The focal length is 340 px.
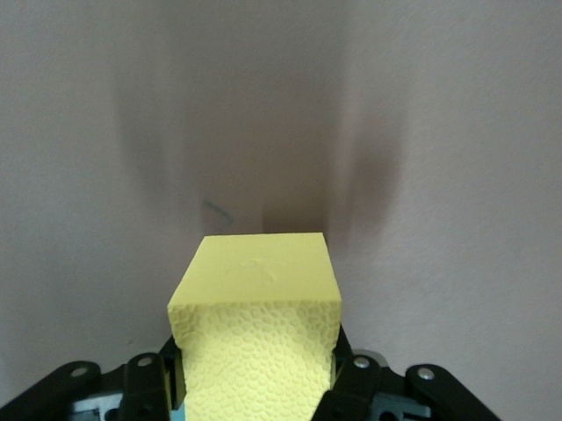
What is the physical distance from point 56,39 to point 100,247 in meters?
0.12

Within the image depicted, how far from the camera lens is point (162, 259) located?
0.21 m

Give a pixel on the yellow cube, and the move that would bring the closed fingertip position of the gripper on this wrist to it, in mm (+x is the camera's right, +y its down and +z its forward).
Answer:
(255,337), offset (0, -20, -47)

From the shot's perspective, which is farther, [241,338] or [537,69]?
[537,69]

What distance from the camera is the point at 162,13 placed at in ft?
0.54

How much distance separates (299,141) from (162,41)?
0.09 meters

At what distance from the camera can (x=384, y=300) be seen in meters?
0.19

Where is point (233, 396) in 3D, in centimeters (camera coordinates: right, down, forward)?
(-1.9, 6.7, 12.5)

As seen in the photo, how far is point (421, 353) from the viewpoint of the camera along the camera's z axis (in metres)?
0.19

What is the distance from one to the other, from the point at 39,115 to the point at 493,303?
10.67 inches

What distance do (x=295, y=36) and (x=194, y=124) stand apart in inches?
2.62

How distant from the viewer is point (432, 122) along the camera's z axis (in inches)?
6.21

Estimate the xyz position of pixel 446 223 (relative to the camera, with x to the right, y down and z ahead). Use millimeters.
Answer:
(82, 5, 170)

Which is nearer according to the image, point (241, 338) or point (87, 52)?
point (241, 338)

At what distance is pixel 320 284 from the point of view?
0.403 ft

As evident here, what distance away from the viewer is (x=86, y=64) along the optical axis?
0.18m

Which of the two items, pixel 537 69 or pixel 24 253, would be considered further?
pixel 24 253

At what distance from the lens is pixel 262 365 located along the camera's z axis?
0.12 m
